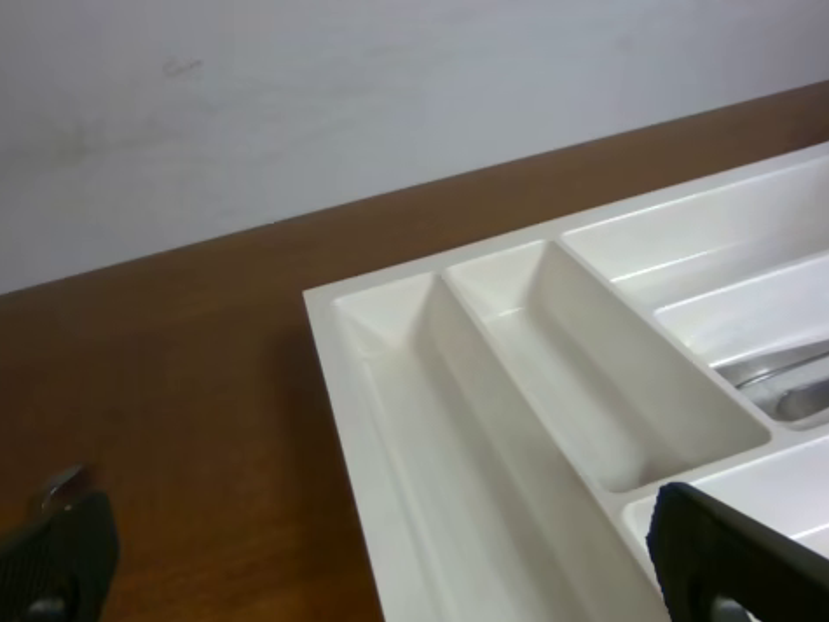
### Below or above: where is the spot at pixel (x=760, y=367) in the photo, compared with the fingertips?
Above.

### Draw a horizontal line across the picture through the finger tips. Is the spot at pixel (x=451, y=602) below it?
Yes.

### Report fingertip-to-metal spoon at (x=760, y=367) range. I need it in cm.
About 30.7 cm.

